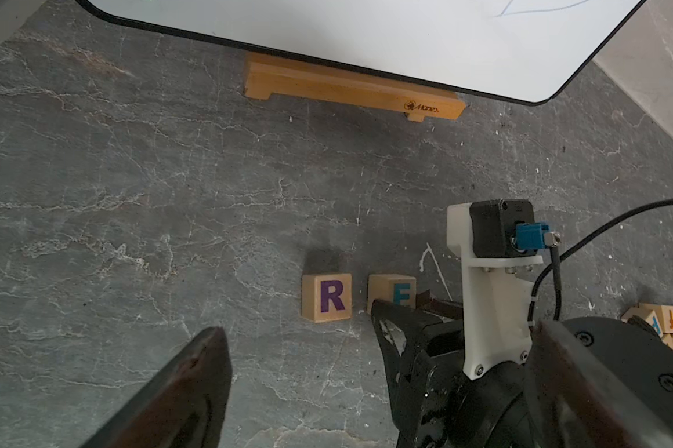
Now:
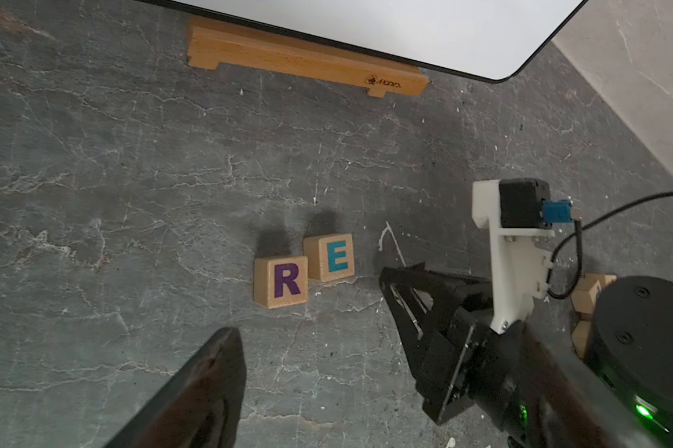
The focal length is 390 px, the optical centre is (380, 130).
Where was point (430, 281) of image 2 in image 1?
moved
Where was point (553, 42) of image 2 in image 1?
[594, 62]
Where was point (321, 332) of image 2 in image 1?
[364, 349]
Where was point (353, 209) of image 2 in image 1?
[394, 230]
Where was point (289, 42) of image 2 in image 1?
[334, 72]
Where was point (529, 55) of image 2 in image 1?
[569, 76]
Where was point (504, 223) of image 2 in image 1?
moved
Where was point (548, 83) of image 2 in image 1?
[591, 104]
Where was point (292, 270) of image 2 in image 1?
[337, 286]
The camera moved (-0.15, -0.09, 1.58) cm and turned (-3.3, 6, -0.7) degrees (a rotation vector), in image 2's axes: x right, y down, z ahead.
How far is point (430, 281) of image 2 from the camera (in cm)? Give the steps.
Same point in image 1: it moved, so can't triangulate
Depth by eye: about 27.3 cm
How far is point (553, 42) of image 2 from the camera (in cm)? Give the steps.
Same point in image 1: (594, 62)
Lens distortion: small
Without the rotation = (594, 62) rotated by (3.3, -6, 0.7) degrees = (547, 45)
Shift in x = 547 - 553 = -6 px, too small to triangulate
Depth by eye: about 61.6 cm
